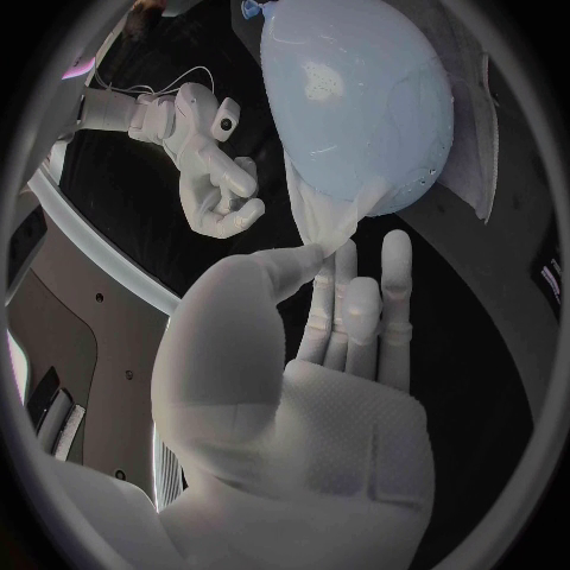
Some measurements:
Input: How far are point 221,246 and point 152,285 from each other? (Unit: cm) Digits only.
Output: 75.4
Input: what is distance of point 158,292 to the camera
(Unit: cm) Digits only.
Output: 119.5
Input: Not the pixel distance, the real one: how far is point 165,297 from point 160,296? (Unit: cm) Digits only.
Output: 4.7
